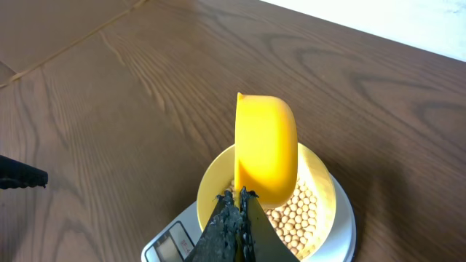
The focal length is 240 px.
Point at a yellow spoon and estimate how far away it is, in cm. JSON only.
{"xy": [266, 135], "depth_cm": 11.1}
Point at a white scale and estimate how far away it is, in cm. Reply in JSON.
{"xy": [169, 248], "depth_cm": 26.1}
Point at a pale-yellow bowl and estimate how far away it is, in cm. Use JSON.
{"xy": [219, 175], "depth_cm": 24.0}
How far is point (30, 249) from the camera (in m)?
0.331
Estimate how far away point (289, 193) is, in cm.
11.3
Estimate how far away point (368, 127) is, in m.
0.302
